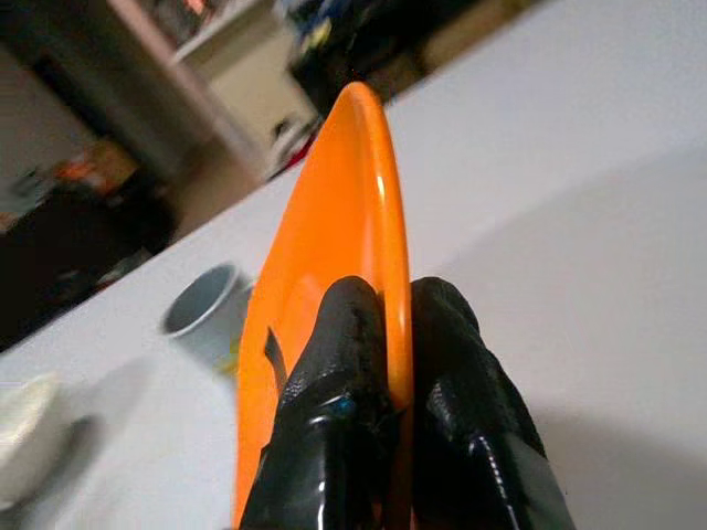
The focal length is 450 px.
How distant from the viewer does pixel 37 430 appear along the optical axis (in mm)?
443

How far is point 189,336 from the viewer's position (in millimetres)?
360

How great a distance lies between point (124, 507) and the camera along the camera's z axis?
37.1 cm

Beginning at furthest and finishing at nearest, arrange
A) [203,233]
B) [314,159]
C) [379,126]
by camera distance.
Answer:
1. [203,233]
2. [314,159]
3. [379,126]

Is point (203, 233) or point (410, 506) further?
point (203, 233)

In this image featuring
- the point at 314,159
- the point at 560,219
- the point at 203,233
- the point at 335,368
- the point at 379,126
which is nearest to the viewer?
the point at 335,368

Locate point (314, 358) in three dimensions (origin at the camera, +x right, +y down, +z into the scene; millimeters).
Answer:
(-6, 15, 67)

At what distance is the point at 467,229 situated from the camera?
372 mm

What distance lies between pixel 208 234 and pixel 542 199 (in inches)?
22.97

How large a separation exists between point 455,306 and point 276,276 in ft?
0.49

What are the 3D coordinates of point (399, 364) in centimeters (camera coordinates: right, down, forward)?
(0.7, 1.5, 6.5)

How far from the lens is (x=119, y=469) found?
1.361ft

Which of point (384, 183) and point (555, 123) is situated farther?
point (555, 123)

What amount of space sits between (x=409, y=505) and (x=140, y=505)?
38.1 centimetres

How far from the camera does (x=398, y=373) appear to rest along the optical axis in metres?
0.07

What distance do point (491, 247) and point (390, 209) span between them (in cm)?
27.8

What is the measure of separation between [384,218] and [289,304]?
0.14 m

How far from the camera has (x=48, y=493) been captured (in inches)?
17.97

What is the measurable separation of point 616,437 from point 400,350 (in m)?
0.19

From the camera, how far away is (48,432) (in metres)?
0.46

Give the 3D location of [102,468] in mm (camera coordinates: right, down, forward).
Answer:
(-242, 201, 434)

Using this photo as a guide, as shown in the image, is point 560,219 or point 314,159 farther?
point 560,219

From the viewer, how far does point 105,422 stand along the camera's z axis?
494 millimetres
